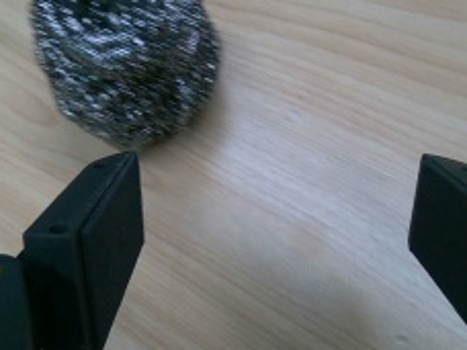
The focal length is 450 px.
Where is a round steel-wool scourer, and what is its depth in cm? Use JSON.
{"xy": [125, 35], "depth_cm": 11.8}
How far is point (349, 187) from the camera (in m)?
0.145
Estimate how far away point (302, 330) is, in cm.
12.4
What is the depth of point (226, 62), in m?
0.172
